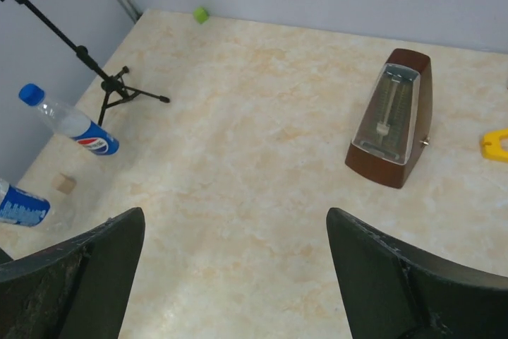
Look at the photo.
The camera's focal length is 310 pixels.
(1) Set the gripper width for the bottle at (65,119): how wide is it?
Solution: 1.9 in
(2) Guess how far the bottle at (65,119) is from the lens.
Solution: 19.1 in
